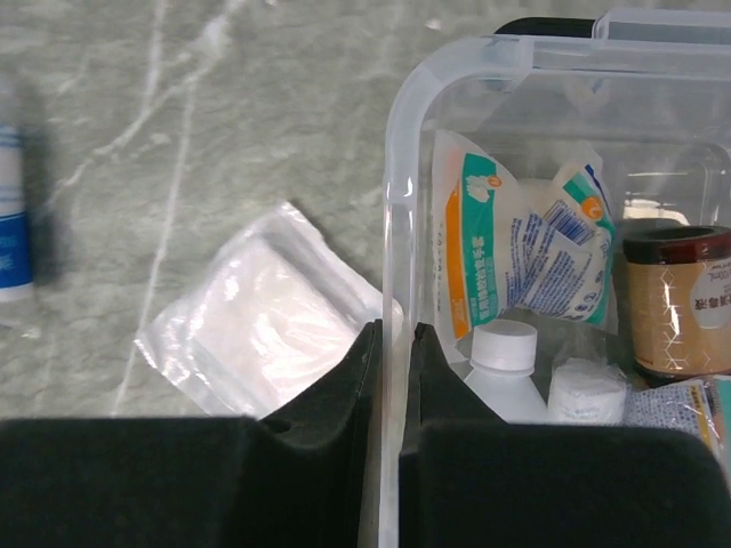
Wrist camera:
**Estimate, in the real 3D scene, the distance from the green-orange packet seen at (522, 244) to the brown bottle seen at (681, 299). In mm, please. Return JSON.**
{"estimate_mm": 72}

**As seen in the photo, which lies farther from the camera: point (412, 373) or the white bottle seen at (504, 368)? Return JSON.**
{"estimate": "white bottle seen at (504, 368)"}

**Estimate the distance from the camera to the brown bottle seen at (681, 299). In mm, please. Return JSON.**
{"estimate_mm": 188}

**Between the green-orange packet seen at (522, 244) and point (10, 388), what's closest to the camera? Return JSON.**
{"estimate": "green-orange packet seen at (522, 244)"}

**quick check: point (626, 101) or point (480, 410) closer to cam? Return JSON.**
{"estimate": "point (480, 410)"}

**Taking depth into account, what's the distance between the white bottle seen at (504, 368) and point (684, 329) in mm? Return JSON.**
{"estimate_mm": 79}

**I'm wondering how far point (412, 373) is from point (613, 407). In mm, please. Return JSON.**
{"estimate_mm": 134}

